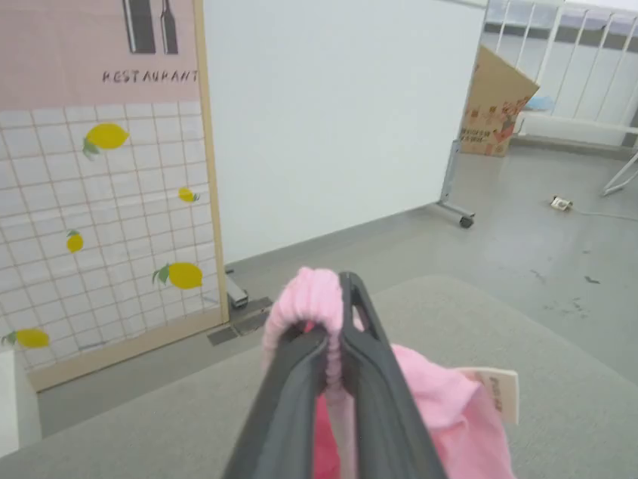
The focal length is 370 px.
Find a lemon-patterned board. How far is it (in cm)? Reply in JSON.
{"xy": [180, 273], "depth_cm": 92.1}
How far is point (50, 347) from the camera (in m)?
0.806
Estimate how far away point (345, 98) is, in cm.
121.2
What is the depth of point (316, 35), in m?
1.052
